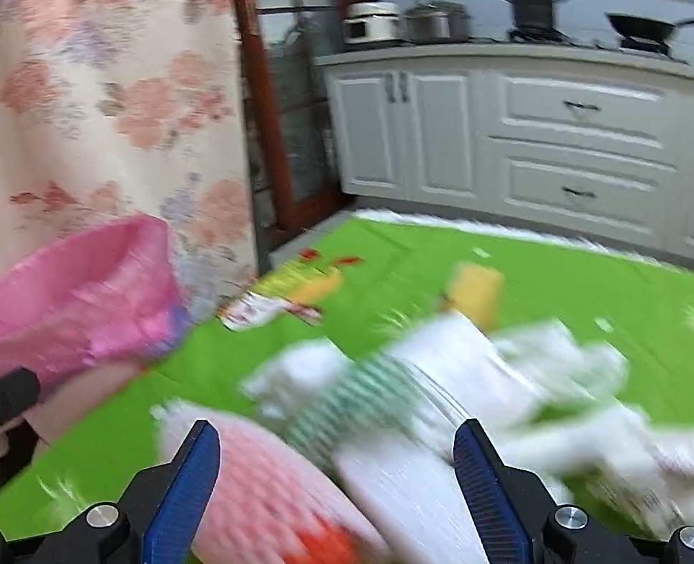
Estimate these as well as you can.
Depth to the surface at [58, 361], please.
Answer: Close to 11.3 in.
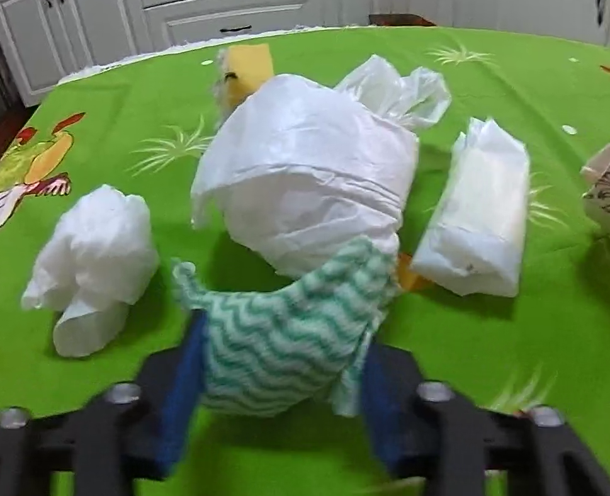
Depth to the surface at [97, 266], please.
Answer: Close to 5.0 in.
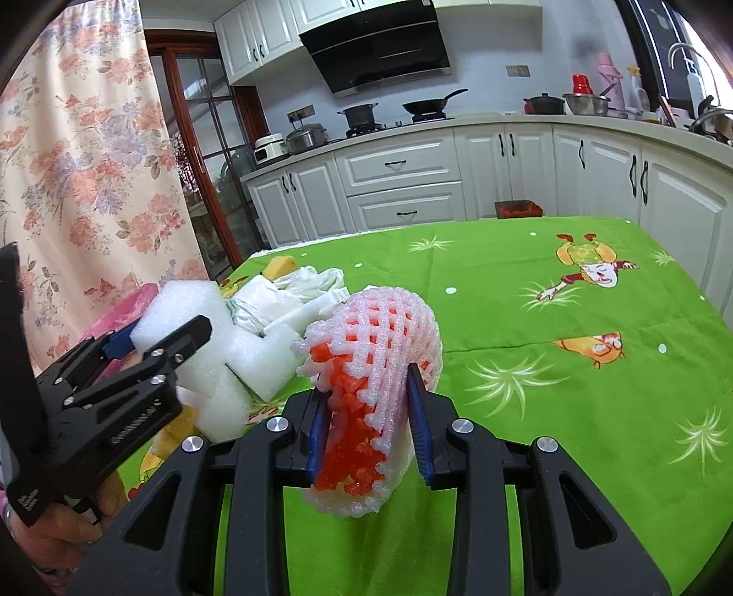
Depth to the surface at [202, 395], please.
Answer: Close to 7.2 in.
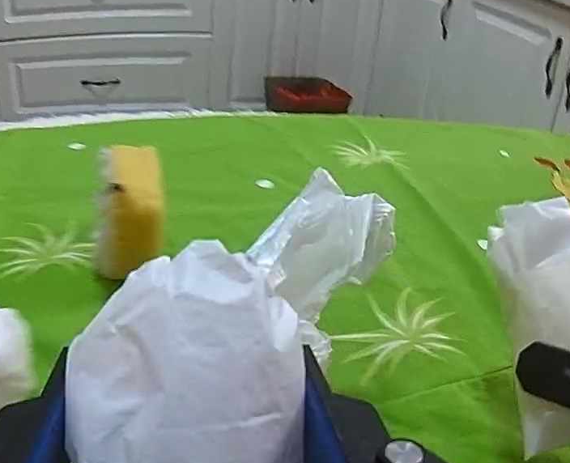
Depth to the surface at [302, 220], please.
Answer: Close to 5.7 in.
